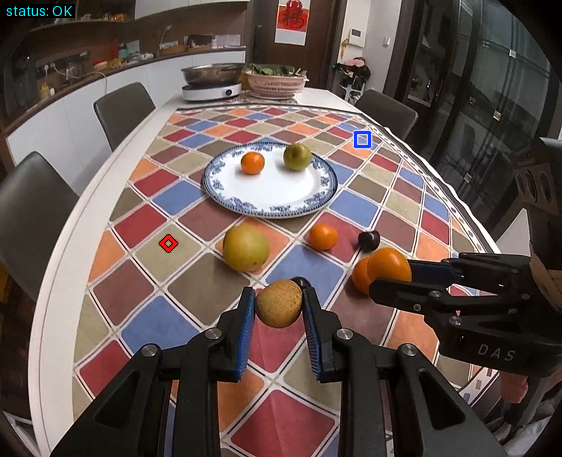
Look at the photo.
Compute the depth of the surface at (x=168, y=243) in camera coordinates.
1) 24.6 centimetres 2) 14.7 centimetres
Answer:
1)
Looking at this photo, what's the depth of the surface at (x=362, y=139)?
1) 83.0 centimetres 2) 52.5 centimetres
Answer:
2)
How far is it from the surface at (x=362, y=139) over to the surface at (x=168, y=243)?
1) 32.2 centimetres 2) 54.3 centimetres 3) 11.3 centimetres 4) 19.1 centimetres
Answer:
2)
